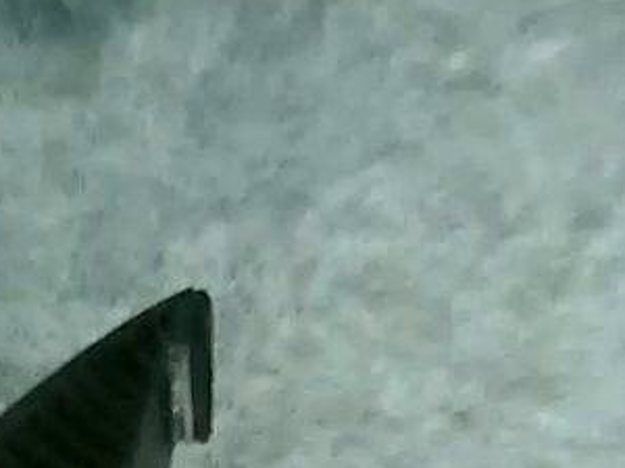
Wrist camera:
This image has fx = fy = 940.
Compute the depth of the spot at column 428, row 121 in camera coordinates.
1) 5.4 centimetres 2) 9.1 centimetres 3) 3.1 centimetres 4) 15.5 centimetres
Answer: 4)
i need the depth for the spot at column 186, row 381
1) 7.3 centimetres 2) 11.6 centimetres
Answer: 2)
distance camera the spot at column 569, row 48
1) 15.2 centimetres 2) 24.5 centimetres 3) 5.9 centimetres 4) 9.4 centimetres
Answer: 1)
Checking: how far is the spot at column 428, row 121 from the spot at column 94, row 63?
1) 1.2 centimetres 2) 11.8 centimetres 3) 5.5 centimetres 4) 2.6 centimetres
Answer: 3)
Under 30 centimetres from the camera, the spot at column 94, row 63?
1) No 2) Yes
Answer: 2)
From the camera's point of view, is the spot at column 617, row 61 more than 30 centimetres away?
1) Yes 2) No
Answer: 2)
